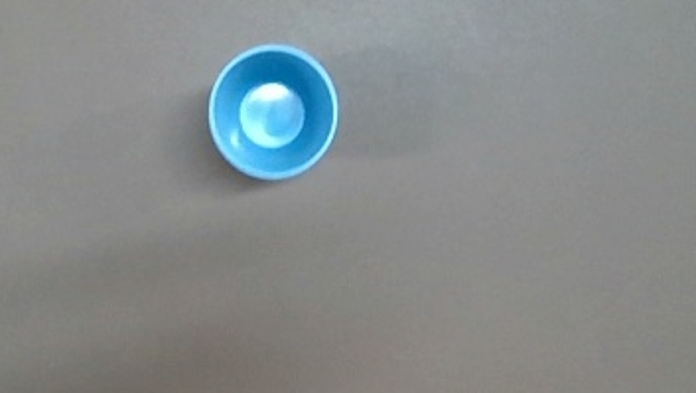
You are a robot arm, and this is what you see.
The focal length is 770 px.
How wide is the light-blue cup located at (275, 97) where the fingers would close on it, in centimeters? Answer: Somewhere near 8.7 cm.
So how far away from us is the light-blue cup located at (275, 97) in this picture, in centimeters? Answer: Approximately 55.2 cm.
